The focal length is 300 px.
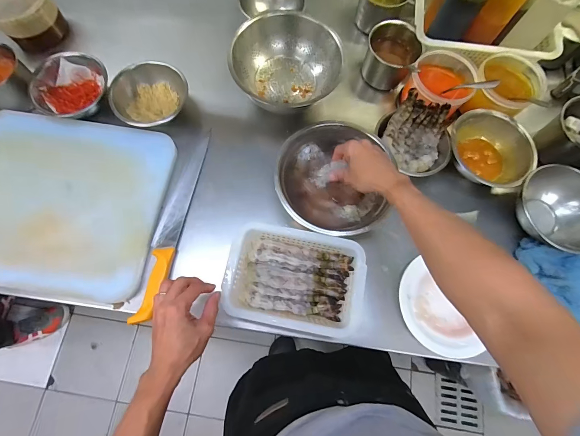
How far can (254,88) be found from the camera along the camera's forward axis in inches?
25.75

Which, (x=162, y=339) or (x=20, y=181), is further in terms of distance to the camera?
(x=20, y=181)

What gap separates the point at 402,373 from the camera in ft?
4.302

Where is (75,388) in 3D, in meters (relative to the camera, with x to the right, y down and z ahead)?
(-0.905, 0.722, 1.259)

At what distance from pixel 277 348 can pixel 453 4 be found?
126.9 cm

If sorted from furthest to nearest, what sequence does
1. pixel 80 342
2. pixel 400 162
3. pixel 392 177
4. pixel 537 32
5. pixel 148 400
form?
pixel 80 342, pixel 537 32, pixel 400 162, pixel 392 177, pixel 148 400

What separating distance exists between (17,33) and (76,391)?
4.335ft

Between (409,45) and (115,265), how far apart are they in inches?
30.16

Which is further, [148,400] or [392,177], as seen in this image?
[392,177]

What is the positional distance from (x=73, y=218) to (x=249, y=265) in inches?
14.02

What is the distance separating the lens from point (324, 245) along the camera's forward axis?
21.21 inches

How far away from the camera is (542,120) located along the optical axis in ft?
2.449

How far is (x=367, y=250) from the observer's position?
0.605 m

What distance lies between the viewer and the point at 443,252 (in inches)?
14.32

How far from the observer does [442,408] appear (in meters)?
1.275

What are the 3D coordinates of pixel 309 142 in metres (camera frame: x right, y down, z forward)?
(0.040, -0.157, 0.628)

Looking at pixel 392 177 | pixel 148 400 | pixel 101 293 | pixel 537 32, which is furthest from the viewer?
pixel 537 32

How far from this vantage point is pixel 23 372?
50.22 inches

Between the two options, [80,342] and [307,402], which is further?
[80,342]

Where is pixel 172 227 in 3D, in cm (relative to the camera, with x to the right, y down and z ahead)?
(-22.9, 1.9, 58.0)

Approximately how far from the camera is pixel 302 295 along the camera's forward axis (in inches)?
21.34

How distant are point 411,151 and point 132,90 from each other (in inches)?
23.91

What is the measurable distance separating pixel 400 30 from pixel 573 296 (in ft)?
2.053
